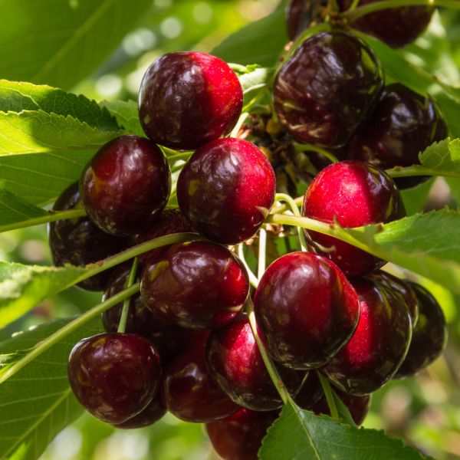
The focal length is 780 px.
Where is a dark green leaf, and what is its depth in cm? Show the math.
Pixel: (328, 440)
Endpoints: (267, 434), (423, 457)
Span in pixels = sqrt((423 - 267)^2 + (457 - 434)^2) = 158 px
True span ≈ 3.7 cm
Depth = focal length * true span / span in pixels = 780 * 3.7 / 158 = 18.3 cm
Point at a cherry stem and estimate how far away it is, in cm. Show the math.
Pixel: (265, 354)
Endpoints: (248, 296), (286, 403)
Span in pixels = sqrt((286 - 248)^2 + (403 - 296)^2) = 114 px
True span ≈ 2.6 cm
Depth = focal length * true span / span in pixels = 780 * 2.6 / 114 = 17.8 cm
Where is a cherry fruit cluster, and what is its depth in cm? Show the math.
Pixel: (211, 280)
Endpoints: (175, 415), (340, 31)
Span in pixels = sqrt((340 - 175)^2 + (415 - 31)^2) = 418 px
True span ≈ 9.9 cm
Depth = focal length * true span / span in pixels = 780 * 9.9 / 418 = 18.5 cm
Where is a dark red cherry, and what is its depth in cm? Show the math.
Pixel: (372, 341)
Endpoints: (353, 393), (391, 292)
Span in pixels = sqrt((391 - 353)^2 + (393 - 292)^2) = 108 px
True span ≈ 2.5 cm
Depth = focal length * true span / span in pixels = 780 * 2.5 / 108 = 18.1 cm
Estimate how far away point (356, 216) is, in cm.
17.8
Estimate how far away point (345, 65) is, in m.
0.202
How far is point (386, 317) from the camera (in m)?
0.182
